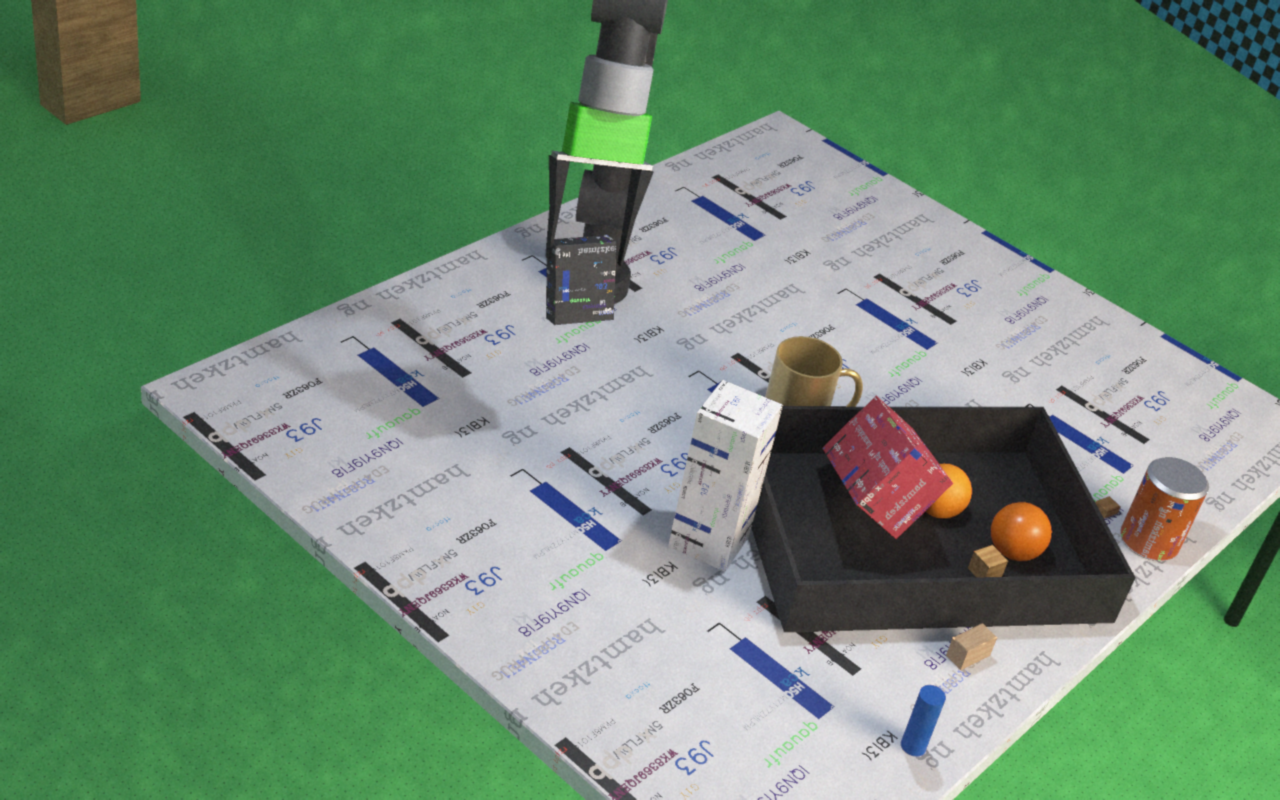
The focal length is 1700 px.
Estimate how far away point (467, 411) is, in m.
2.088
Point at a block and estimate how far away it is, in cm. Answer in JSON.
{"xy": [1108, 506], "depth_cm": 210.3}
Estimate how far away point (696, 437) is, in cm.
184.6
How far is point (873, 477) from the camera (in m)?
1.926
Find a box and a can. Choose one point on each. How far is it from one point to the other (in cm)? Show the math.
Box: pixel (581, 280), depth ≈ 189.3 cm
Can: pixel (1164, 508), depth ≈ 200.4 cm
Gap in the image plane ≈ 73.3 cm
Depth gap = 200.4 - 189.3 = 11.1 cm
Total distance = √(gap in the image plane² + depth gap²) = √(73.3² + 11.1²) = 74.1 cm
